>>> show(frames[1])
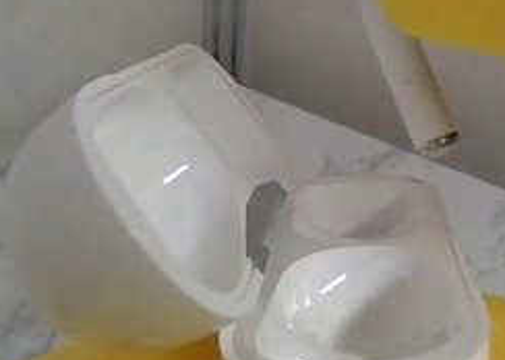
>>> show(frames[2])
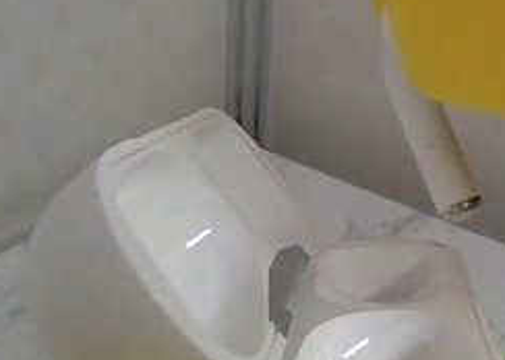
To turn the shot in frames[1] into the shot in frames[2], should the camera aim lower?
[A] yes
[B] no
[B]
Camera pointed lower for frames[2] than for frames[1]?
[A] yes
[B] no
[B]
